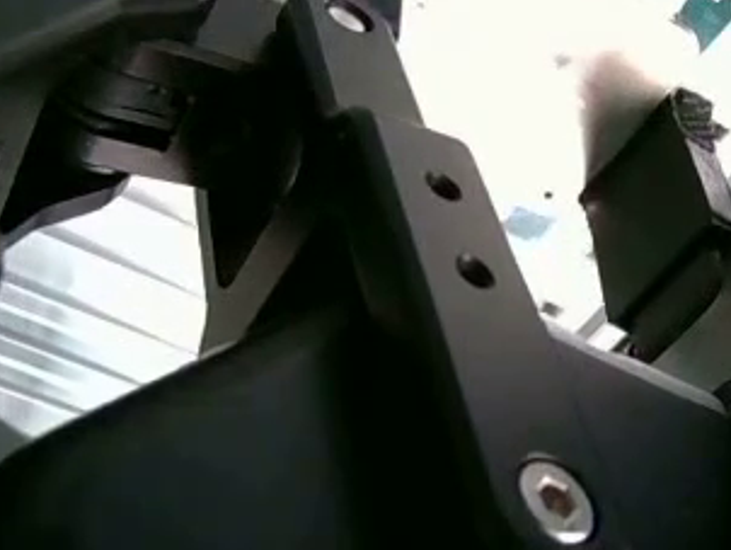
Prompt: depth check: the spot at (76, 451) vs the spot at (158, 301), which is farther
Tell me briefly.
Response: The farther one is the spot at (158, 301).

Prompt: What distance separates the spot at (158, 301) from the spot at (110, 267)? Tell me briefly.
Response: I'd say 2.9 centimeters.

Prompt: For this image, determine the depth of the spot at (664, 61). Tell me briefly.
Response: Estimated at 15.4 centimeters.

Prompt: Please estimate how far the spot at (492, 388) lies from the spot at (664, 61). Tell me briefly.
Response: Roughly 9.9 centimeters.

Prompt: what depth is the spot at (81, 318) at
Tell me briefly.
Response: Depth: 48.2 centimeters.

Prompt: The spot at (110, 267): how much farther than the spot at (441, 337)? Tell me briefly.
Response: by 38.1 centimeters

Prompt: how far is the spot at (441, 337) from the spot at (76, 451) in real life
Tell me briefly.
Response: That's roughly 2.8 centimeters.

